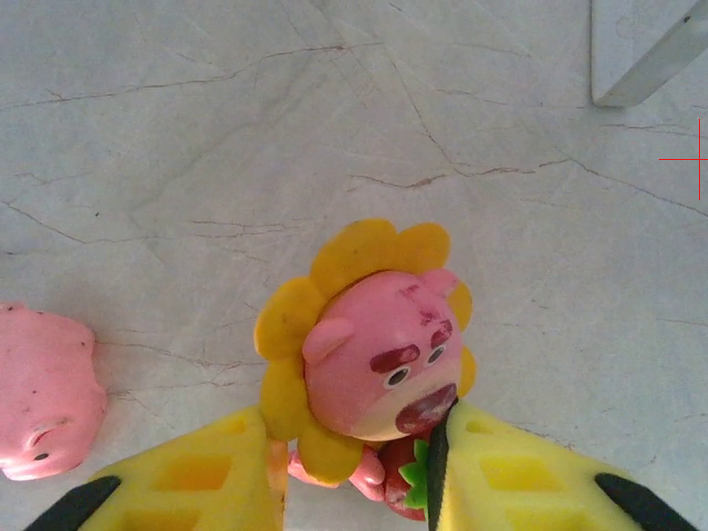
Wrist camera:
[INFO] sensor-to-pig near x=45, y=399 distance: 0.11 meters
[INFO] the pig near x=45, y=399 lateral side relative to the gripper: left
